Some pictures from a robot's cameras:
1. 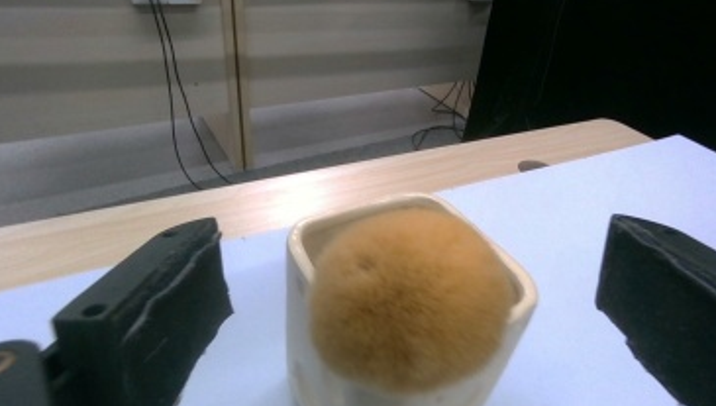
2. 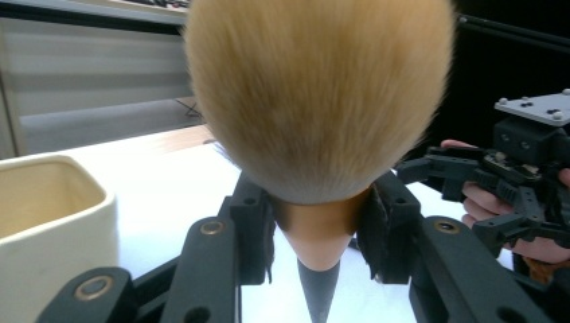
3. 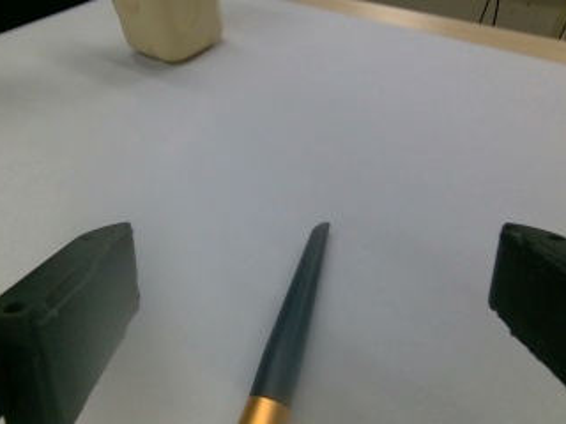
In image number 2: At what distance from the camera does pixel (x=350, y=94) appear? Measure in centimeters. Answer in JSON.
{"estimate_cm": 5.3}
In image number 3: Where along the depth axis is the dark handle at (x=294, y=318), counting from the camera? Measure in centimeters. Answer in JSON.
{"estimate_cm": 17.0}
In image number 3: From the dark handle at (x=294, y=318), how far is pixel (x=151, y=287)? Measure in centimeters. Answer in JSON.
{"estimate_cm": 8.0}
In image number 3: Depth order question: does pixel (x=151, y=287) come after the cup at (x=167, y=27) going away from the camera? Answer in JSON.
{"estimate": false}
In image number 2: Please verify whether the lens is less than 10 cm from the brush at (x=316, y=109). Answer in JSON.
{"estimate": true}
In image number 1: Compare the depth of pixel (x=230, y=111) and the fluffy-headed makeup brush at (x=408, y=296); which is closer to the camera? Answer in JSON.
{"estimate": "fluffy-headed makeup brush at (x=408, y=296)"}
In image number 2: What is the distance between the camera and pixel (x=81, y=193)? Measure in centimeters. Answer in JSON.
{"estimate_cm": 22.7}
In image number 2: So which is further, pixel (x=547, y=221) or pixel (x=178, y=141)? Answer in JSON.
{"estimate": "pixel (x=178, y=141)"}
